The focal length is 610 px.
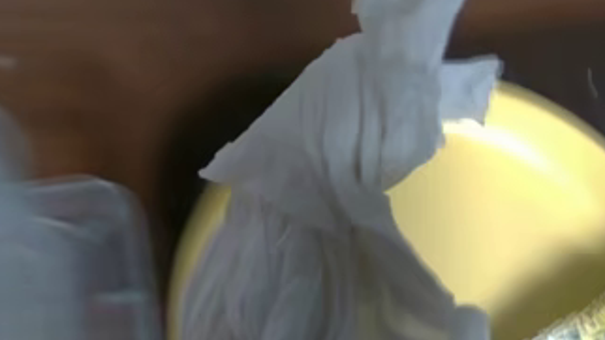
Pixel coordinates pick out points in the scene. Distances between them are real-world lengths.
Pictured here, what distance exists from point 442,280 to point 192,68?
13.5 cm

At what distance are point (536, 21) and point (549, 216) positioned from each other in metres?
0.091

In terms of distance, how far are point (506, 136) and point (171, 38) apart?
5.77 inches

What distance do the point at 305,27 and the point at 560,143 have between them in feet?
0.381

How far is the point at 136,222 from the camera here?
238 mm

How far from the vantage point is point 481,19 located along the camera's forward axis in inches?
10.90

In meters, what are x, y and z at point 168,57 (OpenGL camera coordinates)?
(-0.059, 0.049, -0.263)

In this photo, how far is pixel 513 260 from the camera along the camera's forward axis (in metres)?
0.240

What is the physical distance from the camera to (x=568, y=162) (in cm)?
24.3

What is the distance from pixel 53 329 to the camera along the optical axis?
0.223m

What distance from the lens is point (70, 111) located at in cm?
25.3

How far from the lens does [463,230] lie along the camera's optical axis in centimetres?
24.2

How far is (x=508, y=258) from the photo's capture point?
9.45 inches

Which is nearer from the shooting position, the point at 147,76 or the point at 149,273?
the point at 149,273

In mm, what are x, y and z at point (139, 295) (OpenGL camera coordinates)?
(-62, -48, -229)

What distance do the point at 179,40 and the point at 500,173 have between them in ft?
0.480

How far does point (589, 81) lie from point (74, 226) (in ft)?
0.734

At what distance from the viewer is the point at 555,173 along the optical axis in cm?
24.6

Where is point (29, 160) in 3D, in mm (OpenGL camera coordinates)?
(-113, 4, -245)

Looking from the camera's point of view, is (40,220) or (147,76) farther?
(147,76)
